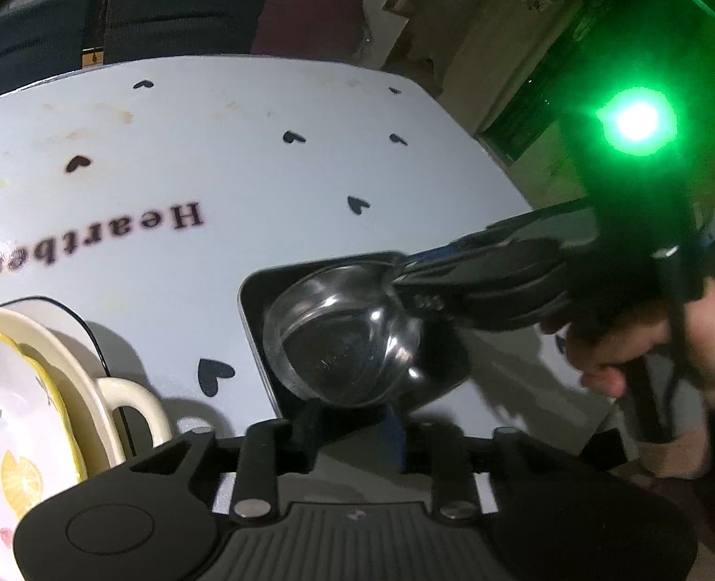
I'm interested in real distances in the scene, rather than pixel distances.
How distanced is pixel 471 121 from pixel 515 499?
9.984 ft

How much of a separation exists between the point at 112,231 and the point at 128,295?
64 mm

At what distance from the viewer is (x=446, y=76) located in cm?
257.6

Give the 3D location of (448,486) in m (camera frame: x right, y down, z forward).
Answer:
(0.021, 0.043, 0.067)

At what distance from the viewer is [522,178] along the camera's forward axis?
228.8 centimetres

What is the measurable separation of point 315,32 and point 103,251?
6.251ft

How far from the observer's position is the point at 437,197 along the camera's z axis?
427mm

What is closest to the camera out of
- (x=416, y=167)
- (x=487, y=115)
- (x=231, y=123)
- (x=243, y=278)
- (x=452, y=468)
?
(x=452, y=468)

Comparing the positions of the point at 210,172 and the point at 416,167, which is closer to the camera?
the point at 210,172

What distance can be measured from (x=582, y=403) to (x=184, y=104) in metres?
0.605

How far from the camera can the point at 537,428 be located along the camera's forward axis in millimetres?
294

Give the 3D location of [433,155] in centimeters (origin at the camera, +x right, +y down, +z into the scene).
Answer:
(11.4, -20.6, 49.3)

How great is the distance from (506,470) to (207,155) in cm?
35.1

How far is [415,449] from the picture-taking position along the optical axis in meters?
0.091

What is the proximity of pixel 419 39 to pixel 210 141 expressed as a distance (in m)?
2.716

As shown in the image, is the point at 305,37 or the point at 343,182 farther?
the point at 305,37

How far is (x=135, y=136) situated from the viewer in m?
0.285

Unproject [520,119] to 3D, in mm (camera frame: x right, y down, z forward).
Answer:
(1251, -1362, 2262)

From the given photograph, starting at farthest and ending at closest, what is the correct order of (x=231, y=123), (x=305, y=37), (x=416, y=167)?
1. (x=305, y=37)
2. (x=416, y=167)
3. (x=231, y=123)

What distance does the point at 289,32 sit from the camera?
142.6 cm

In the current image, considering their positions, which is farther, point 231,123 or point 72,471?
point 231,123

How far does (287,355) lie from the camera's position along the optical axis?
6.64 inches

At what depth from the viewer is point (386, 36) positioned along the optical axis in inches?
76.21
